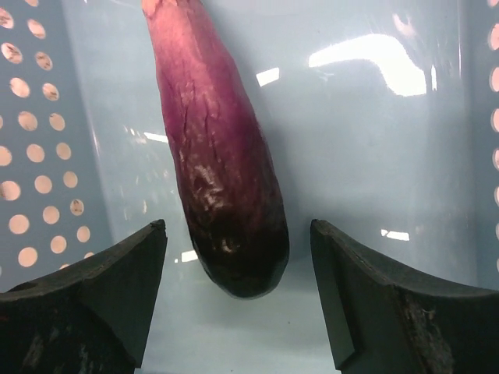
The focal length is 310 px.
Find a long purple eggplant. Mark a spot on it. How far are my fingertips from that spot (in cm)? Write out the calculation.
Where the fingertips would meet: at (239, 229), depth ~ 14.9 cm
Long purple eggplant: at (228, 183), depth ~ 11.6 cm
Forward = object depth - fingertip depth = 11.6 - 14.9 = -3.3 cm
Right of the fingertips ~ -0.3 cm
Down from the fingertips ~ -2.2 cm
Total distance = sqrt(forward**2 + right**2 + down**2) = sqrt((-3.3)**2 + (-0.3)**2 + (-2.2)**2) = 4.0 cm
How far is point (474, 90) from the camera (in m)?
0.127
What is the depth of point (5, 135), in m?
0.126
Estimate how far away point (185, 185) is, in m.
0.121
